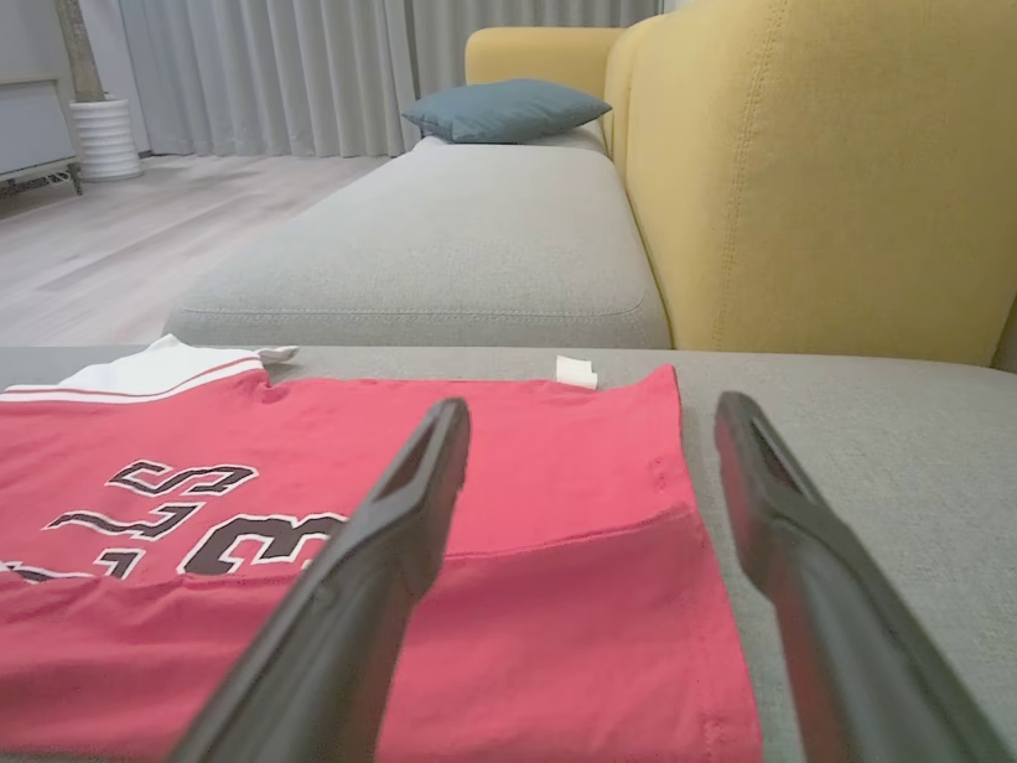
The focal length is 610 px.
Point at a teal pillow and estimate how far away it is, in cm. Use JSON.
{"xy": [514, 110], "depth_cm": 164.6}
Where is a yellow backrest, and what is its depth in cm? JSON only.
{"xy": [850, 86], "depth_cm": 48.2}
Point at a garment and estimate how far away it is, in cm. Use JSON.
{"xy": [151, 482], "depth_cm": 29.4}
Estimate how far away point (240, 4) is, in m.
3.283
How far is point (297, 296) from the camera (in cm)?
64.5
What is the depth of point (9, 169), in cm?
229.6
